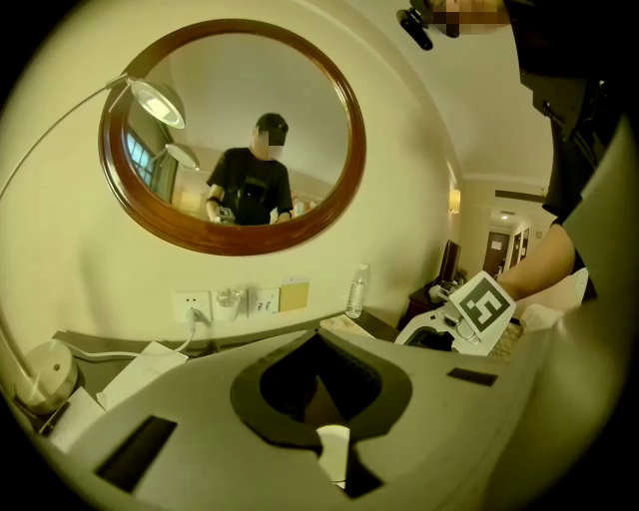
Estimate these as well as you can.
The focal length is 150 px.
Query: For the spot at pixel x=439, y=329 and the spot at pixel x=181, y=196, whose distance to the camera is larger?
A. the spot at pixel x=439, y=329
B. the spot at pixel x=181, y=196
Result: B
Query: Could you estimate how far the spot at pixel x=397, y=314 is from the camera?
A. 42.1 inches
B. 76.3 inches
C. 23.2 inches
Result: A
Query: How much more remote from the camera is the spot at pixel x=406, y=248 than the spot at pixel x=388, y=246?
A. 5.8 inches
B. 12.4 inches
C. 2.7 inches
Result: A
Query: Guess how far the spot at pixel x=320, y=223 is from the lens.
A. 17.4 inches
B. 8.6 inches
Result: A
